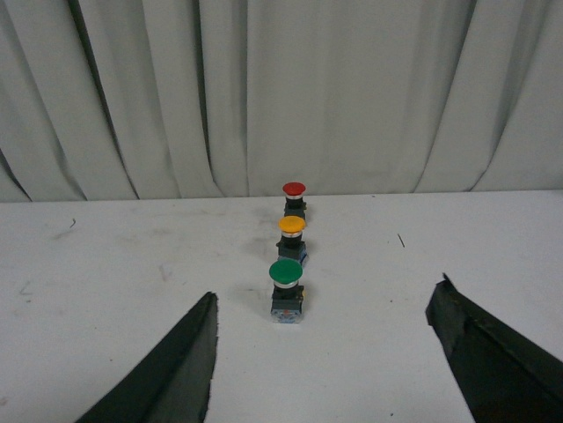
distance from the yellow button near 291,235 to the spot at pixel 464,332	399 millimetres
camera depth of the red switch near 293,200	577 millimetres
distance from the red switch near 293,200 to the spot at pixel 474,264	290 millimetres
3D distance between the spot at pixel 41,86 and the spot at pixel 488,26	702 millimetres
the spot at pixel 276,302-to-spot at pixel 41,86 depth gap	160 millimetres
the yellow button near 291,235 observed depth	481 millimetres
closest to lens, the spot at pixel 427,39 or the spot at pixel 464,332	The spot at pixel 464,332
